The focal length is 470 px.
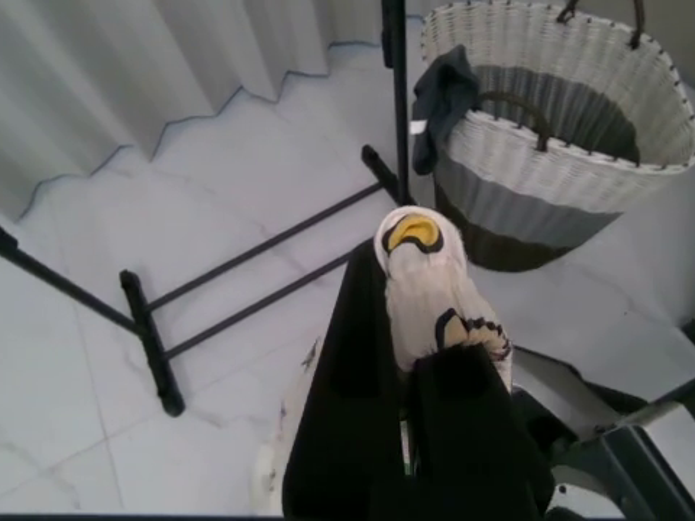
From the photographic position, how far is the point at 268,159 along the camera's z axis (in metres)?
1.33

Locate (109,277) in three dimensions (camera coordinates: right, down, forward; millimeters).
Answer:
(-618, 45, 1207)

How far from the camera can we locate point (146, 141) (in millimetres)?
1348

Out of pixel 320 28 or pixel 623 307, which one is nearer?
pixel 623 307

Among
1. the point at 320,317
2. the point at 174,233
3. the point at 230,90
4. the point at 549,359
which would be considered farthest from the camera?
the point at 230,90

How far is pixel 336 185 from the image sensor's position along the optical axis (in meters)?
1.26

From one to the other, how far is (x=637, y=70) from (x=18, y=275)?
1.50 metres

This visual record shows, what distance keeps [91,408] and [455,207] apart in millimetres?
917

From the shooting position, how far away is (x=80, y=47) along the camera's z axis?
1097 mm

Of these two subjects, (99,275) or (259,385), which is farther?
(99,275)

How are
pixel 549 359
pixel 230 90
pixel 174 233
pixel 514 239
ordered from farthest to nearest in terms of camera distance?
pixel 230 90 > pixel 174 233 > pixel 514 239 > pixel 549 359

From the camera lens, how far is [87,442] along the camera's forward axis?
1.01 m

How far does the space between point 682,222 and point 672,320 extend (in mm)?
256

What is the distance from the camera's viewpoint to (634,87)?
32.37 inches

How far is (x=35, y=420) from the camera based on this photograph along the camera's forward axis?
1042 mm

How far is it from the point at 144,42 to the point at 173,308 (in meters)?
0.69

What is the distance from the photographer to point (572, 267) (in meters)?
1.08

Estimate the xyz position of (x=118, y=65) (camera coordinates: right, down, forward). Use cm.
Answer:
(-59.1, -50.2, 119.7)

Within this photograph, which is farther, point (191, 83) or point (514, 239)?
point (191, 83)

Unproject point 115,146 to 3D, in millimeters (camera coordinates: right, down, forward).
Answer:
(-688, -336, 1377)

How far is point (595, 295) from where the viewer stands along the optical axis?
1043mm

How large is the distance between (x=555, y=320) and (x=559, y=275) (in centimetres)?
11.0

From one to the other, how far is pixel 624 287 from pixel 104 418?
1200mm
